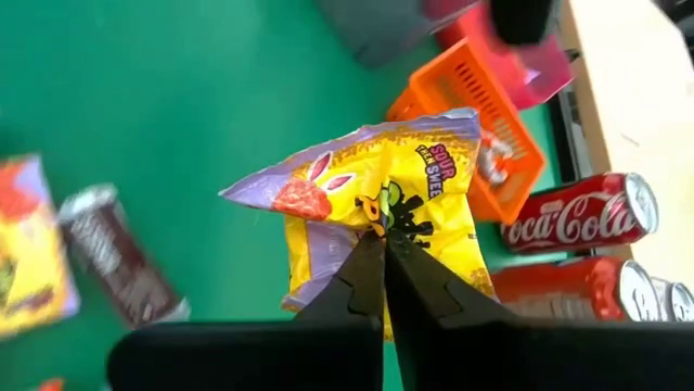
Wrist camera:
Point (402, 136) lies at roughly 10.8 cm from the camera.
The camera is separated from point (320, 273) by 11.1 cm.
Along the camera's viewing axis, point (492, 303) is 6.4 cm out.
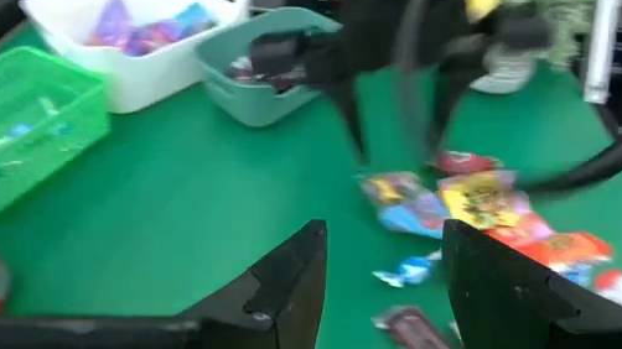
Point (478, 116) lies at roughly 43.0 cm from the camera.
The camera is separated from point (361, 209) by 34.2 cm.
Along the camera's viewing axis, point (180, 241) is 31.6 cm out.
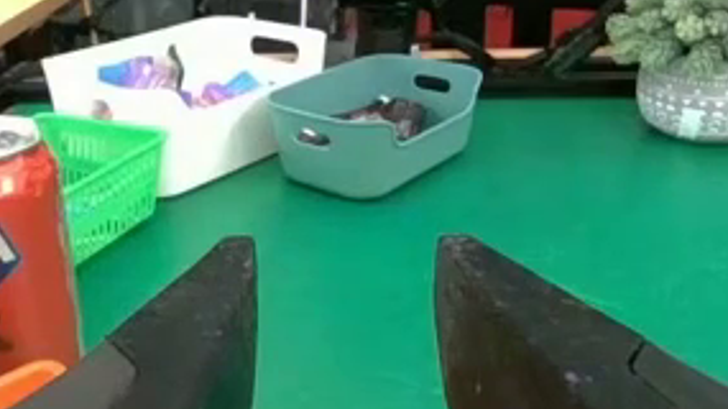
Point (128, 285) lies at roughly 45.3 cm from the camera.
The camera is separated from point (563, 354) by 7.7 cm.
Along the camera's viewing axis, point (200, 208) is 54.1 cm out.
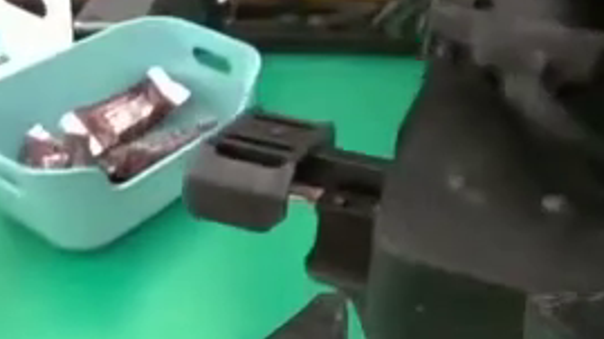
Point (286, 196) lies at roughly 20.1 cm from the camera.
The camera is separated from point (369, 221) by 20.3 cm.
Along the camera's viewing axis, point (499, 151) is 15.6 cm out.
